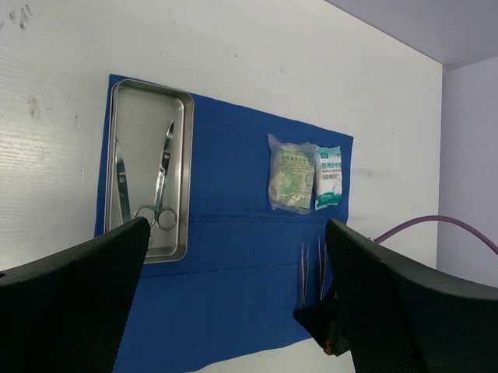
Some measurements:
> What lateral offset separates the royal-blue cloth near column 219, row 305 from the gripper's fingertips? [centimeters]
3.5 cm to the left.
> Before grasping the small steel tray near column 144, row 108, does the gripper need to go left? Write 1 for yes and 0 for no.
1
> Tool tip moves 50 cm along its heading. Still short of the small steel tray afterwards? Write 1 for yes and 0 for no.
0
> Along the approach direction, how far is the royal-blue cloth past the fingertips? [centimeters]
6.1 cm.
> Give me the side offset to the straight scissors near column 158, row 209, measured from the fingertips. [centimeters]
10.5 cm to the left.
> What is the remaining forward travel for the fingers to reach the straight scissors near column 158, row 209? [centimeters]
13.3 cm.
